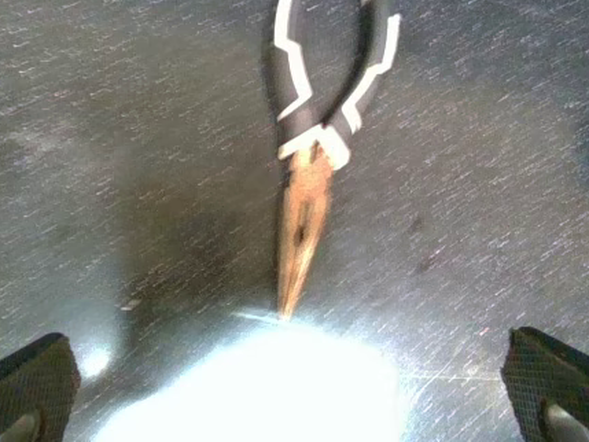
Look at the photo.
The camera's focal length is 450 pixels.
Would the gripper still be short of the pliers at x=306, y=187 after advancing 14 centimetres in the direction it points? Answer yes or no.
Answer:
no
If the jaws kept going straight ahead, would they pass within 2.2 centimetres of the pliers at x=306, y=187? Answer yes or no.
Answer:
yes
